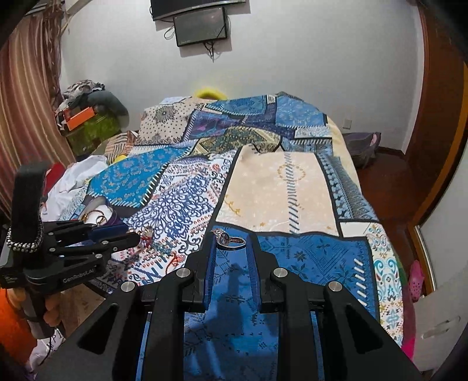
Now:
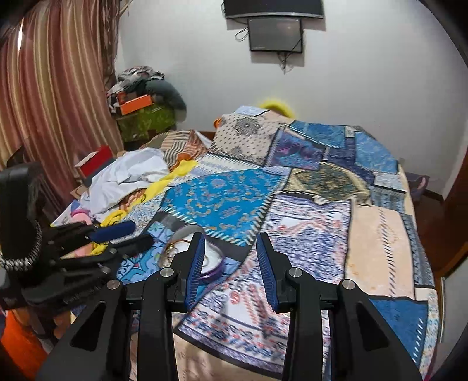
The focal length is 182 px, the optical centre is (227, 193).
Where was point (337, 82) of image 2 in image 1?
[266, 59]
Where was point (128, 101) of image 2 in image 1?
[73, 116]
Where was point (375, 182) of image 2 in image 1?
[295, 136]
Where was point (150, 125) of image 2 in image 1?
[95, 136]
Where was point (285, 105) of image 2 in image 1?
[217, 90]
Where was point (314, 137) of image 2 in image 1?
[232, 110]
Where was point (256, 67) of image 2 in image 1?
[186, 61]
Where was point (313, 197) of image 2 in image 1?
[209, 155]
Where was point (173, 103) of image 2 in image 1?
[114, 110]
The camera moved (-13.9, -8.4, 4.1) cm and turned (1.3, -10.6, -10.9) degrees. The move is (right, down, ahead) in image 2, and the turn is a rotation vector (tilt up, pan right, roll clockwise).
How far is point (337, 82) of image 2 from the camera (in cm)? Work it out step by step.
In image 1: (266, 59)
Lens distortion: too large to triangulate
Depth ≈ 97.2 cm
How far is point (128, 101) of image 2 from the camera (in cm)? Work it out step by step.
In image 1: (73, 116)
Lens distortion: too large to triangulate
Depth ≈ 122.2 cm
